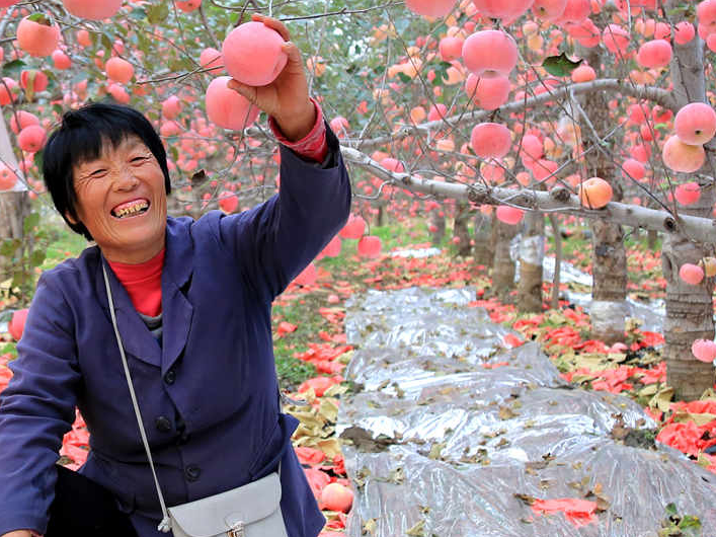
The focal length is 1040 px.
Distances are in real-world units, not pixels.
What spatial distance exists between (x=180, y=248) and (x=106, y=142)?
0.28 metres

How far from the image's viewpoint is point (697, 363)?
17.2 ft

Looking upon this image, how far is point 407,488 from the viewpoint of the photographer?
3.65 metres

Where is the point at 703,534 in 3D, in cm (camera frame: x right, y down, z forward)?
(93, 72, 316)

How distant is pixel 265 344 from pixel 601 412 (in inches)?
107

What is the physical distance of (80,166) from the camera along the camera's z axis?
6.73 ft

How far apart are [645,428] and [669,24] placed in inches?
74.2

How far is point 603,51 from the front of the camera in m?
6.01

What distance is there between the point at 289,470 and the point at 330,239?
502 mm

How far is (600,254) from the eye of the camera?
6.97 metres

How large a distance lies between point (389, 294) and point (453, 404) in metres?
5.48

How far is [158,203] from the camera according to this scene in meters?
2.09

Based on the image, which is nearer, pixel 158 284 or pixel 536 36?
pixel 158 284

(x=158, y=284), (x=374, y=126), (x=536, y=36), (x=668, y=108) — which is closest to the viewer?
(x=158, y=284)

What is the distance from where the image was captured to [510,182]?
15.6 ft

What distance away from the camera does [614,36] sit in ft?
12.8

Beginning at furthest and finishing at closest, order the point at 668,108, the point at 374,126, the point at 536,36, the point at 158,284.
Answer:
the point at 374,126 > the point at 668,108 > the point at 536,36 > the point at 158,284

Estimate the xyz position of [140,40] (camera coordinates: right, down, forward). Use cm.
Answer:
(-69, -73, 319)

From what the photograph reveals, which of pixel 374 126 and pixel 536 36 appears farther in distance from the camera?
pixel 374 126

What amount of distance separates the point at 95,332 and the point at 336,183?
0.59 meters

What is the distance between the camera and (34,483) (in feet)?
6.30

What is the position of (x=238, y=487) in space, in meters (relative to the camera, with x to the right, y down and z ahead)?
(-0.25, 0.43, 2.11)
